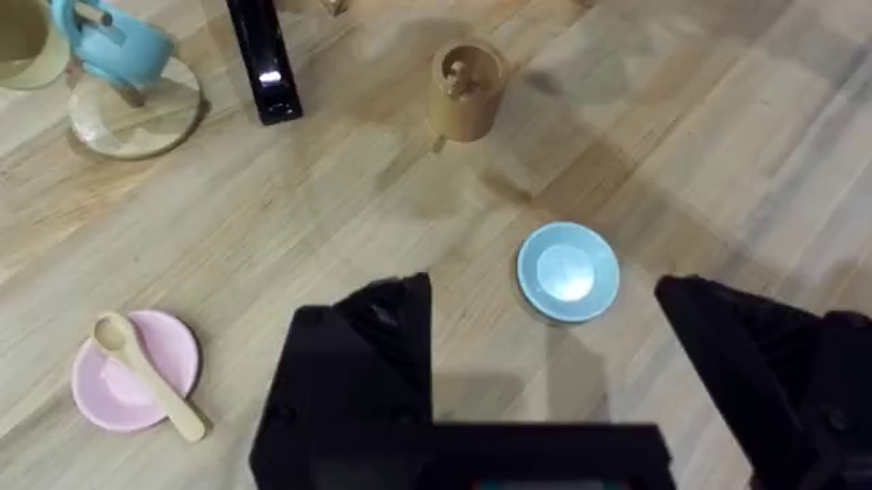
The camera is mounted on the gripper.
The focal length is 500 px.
**Question:** i wonder if the light blue plate at (567, 260) is wider than 150mm
Reply YES or NO.
**Answer:** NO

**Question:** How wide is the tan container at (470, 68), so I know how far to open the claw?
**Answer:** Something like 56mm.

**Question:** The round-ended wooden utensil at (113, 335) vs the light blue plate at (567, 260), which is nearer the lens?
**Answer:** The round-ended wooden utensil, I think.

**Question:** Could you figure out which of the tan container at (470, 68) and the pink plate at (113, 400) is farther away?
**Answer:** I think the tan container.

